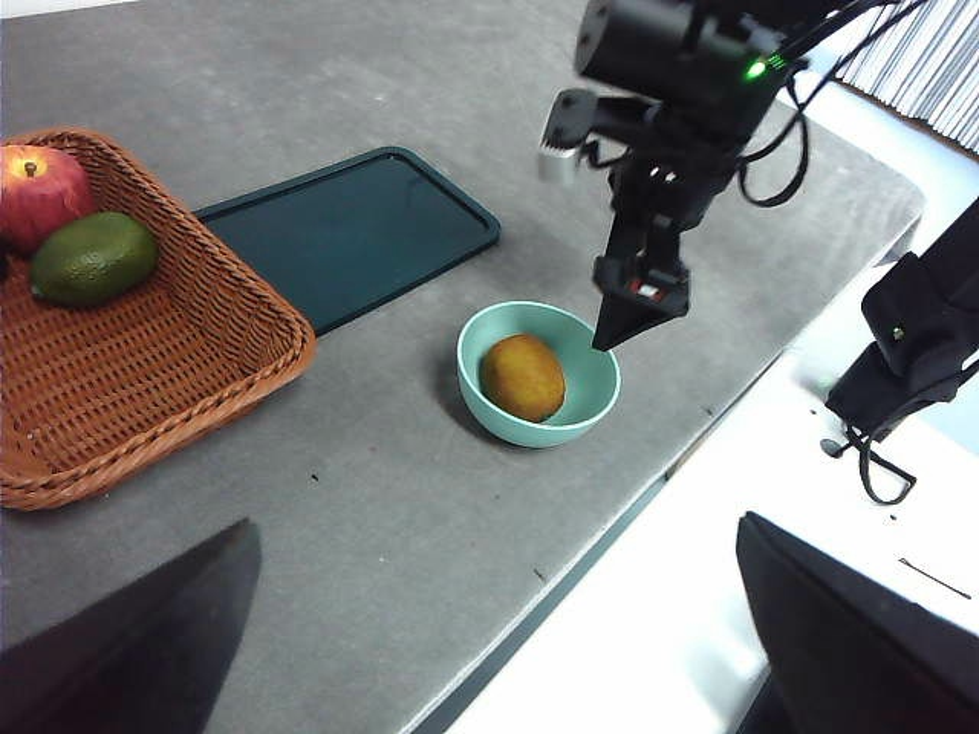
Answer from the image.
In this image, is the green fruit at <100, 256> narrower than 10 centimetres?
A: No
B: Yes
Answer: B: Yes
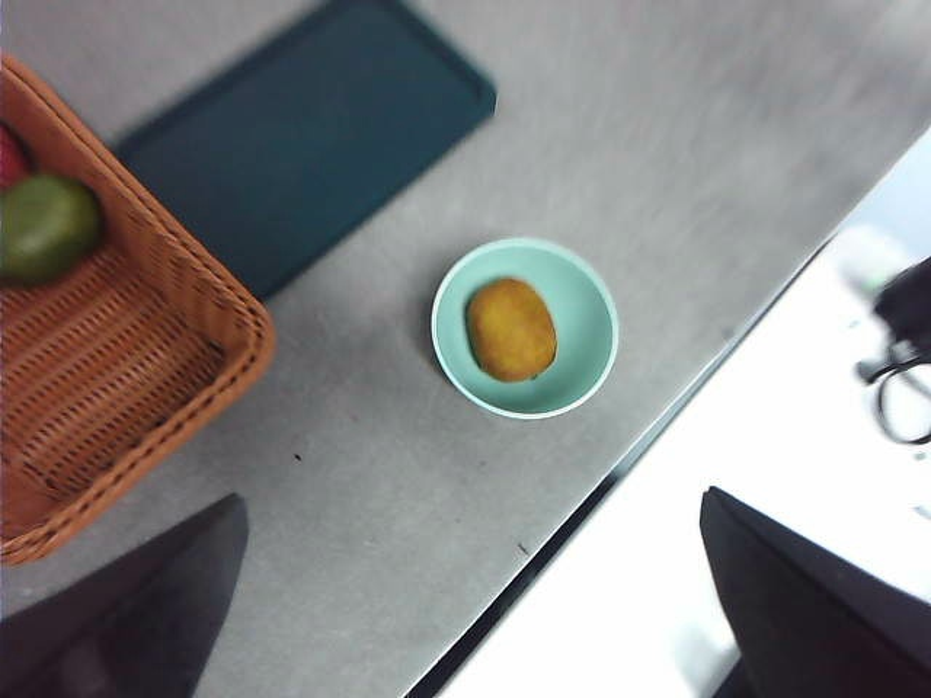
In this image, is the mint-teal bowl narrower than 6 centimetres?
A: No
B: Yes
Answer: A: No
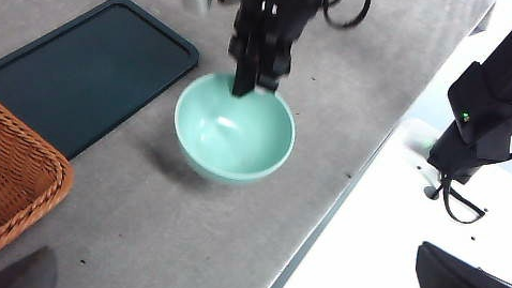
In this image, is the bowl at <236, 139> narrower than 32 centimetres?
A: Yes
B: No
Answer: A: Yes
